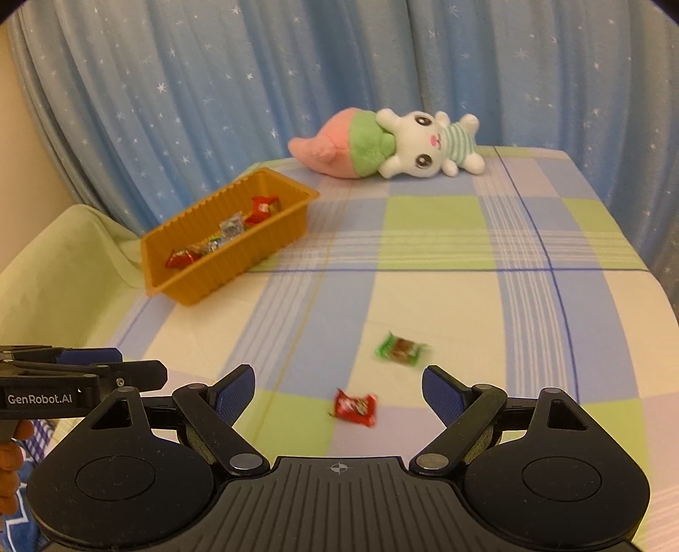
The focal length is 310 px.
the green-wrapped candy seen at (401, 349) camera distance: 29 centimeters
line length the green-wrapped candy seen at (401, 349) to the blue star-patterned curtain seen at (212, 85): 85 centimeters
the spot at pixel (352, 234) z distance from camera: 45 centimeters
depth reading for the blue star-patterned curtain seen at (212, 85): 69 centimeters
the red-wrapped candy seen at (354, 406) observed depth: 25 centimeters
